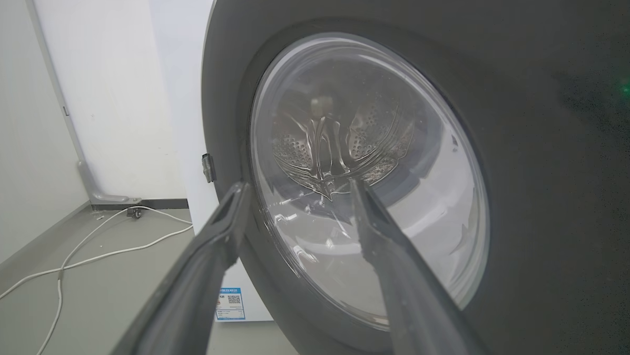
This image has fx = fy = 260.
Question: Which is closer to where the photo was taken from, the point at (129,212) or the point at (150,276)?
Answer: The point at (150,276)

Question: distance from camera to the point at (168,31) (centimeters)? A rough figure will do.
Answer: 36 cm

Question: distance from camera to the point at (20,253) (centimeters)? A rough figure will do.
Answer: 78 cm

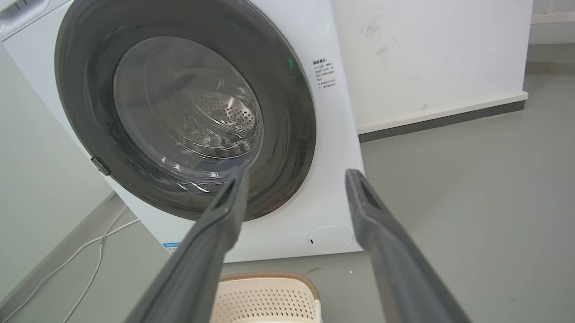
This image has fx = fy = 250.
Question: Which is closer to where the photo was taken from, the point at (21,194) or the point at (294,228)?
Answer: The point at (294,228)

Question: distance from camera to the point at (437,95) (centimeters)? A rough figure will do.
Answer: 96 cm

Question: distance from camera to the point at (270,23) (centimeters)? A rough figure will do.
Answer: 33 cm

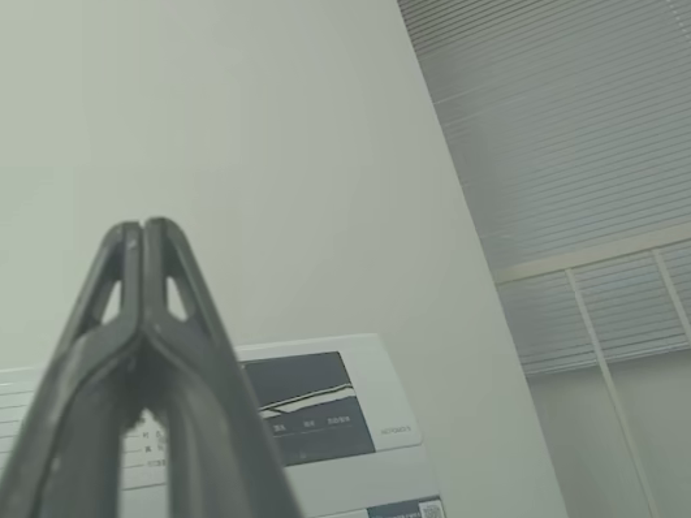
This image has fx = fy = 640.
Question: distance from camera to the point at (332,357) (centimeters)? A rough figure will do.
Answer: 59 cm

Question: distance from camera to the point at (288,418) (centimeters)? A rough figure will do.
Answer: 54 cm

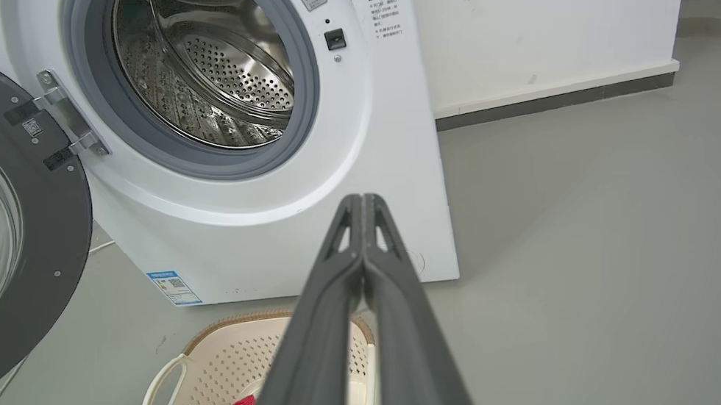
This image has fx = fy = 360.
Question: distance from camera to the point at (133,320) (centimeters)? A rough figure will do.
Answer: 85 cm

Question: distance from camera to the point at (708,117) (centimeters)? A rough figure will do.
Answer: 84 cm

